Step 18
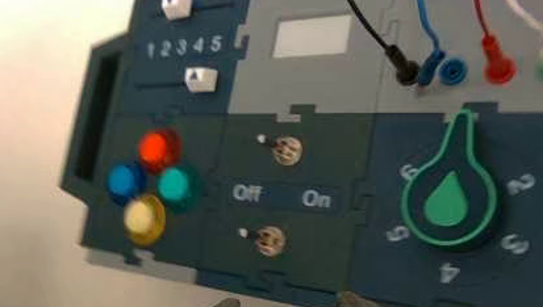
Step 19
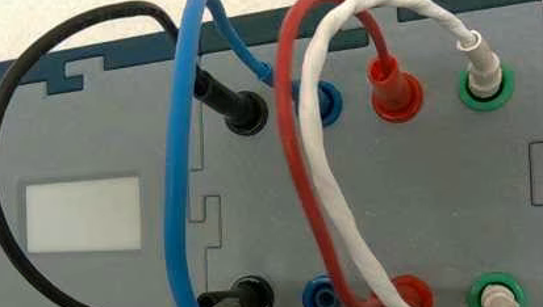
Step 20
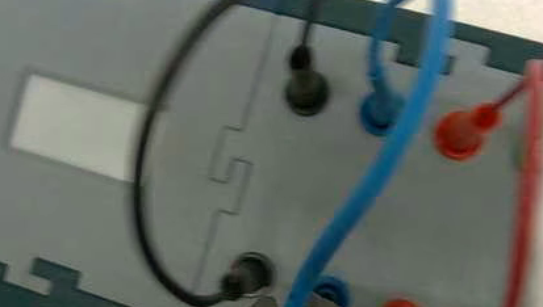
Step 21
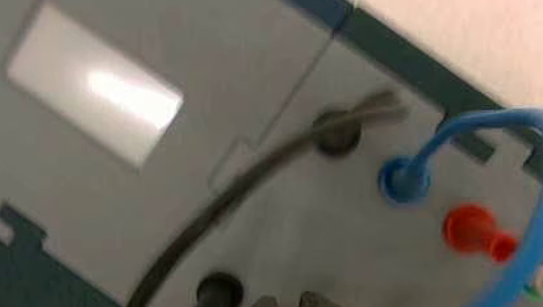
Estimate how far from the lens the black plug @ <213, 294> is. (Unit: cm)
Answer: 16 cm.
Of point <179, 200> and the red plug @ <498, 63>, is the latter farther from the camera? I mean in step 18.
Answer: No.
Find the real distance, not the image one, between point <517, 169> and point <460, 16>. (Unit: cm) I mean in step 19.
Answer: 4 cm.
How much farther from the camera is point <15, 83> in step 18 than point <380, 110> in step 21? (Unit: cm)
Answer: 49 cm.
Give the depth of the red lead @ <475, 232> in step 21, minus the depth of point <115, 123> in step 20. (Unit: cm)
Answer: -3 cm.
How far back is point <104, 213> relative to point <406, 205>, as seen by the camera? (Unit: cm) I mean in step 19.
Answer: 3 cm.
